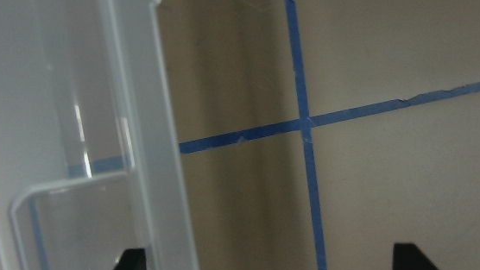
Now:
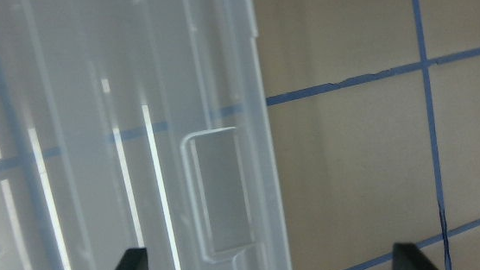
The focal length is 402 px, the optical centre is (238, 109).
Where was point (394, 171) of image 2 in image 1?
[463, 208]
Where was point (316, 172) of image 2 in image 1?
[376, 207]
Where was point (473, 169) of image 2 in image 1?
out of view
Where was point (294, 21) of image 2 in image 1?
[362, 21]
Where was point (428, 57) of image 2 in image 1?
out of view
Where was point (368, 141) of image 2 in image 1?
[436, 171]
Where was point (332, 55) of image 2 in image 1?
[403, 66]
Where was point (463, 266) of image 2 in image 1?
out of view
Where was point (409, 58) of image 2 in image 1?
out of view
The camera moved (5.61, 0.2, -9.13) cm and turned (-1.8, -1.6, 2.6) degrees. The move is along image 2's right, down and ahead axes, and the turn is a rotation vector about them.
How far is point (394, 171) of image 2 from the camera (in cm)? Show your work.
Same point in image 1: (463, 208)
Lens distortion: small
Corrected for the turn = (463, 208) rotated by (1.8, 1.6, -2.6) degrees = (480, 186)
Shift in x = 480 - 394 = 86 px
Pixels from centre = 480 - 238 = 242 px
Depth = (focal length * move right - pixels from centre * move ahead) / shift = (402 * 5.61 - 242 * (-9.13)) / 86 = (2255.22 - (-2209.46)) / 86 = 4464.68 / 86 = 51.9 cm
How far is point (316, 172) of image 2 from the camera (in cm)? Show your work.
Same point in image 1: (376, 207)
Lens distortion: small
Corrected for the turn = (376, 207) rotated by (1.8, 1.6, -2.6) degrees = (392, 188)
Shift in x = 392 - 316 = 76 px
Pixels from centre = 392 - 238 = 154 px
Depth = (focal length * move right - pixels from centre * move ahead) / shift = (402 * 5.61 - 154 * (-9.13)) / 76 = (2255.22 - (-1406.02)) / 76 = 3661.24 / 76 = 48.2 cm
